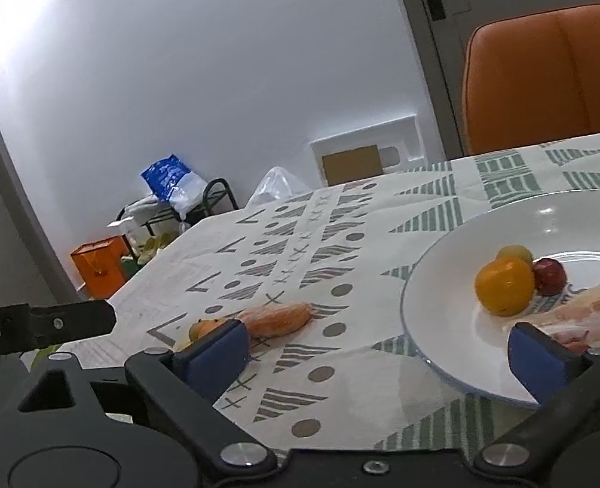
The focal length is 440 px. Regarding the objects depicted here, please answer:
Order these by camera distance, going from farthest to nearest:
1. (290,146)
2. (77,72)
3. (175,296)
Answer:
(77,72) > (290,146) > (175,296)

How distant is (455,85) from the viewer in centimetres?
153.9

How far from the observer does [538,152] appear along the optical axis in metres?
0.461

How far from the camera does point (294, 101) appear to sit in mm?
1784

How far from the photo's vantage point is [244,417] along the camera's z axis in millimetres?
276

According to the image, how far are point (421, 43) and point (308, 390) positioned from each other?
5.092ft

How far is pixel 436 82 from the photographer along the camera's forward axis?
1559 mm

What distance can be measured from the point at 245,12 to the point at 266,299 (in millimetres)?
1621

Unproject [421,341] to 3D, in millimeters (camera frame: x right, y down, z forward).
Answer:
(62, 52, 225)

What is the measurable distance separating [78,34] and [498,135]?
85.54 inches

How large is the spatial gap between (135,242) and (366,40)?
147.9cm

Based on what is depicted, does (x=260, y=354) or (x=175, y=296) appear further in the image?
(x=175, y=296)

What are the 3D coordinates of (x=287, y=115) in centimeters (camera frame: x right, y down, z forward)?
(-6.0, -53.3, 182.1)

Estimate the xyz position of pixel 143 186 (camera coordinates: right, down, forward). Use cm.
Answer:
(-83.6, -29.0, 224.6)

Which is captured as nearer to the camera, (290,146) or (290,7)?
(290,7)

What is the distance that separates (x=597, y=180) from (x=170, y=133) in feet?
6.490

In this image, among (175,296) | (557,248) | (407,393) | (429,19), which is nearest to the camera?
(407,393)

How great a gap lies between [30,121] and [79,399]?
9.473 ft

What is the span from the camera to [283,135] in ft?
6.132

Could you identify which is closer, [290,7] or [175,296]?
[175,296]

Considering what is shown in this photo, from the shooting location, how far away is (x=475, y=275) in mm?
287

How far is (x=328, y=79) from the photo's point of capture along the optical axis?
169.2cm

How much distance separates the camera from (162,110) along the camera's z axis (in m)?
2.001
